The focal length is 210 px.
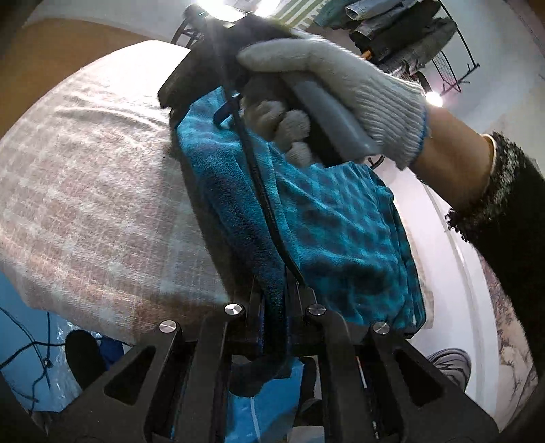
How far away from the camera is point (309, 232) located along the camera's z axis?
0.938ft

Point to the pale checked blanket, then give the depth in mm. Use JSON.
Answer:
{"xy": [102, 204], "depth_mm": 148}

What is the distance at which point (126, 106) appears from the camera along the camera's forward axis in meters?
0.212

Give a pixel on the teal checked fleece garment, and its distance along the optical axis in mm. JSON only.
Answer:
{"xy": [341, 232], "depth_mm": 329}

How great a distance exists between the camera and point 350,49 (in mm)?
976

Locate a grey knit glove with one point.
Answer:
[334,89]

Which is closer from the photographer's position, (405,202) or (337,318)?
(337,318)

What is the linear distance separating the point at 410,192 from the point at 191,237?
5.555 ft

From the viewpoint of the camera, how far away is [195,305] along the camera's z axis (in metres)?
0.154

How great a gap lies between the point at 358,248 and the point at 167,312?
311mm

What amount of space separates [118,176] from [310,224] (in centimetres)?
25.8

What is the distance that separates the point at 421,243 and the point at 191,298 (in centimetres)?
150.6

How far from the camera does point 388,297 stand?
318mm

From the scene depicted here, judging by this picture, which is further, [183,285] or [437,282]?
[437,282]

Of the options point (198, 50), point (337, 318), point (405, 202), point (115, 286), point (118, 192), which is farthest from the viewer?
point (405, 202)

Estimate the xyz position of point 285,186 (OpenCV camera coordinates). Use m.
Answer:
(0.017, -0.042, 0.297)

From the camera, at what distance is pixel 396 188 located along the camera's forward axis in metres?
1.529

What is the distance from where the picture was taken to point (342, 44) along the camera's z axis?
39.72 inches

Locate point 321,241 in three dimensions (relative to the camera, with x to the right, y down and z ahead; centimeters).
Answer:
(6.8, 3.6, 28.9)

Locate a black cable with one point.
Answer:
(262,191)

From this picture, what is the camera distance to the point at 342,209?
1.238ft
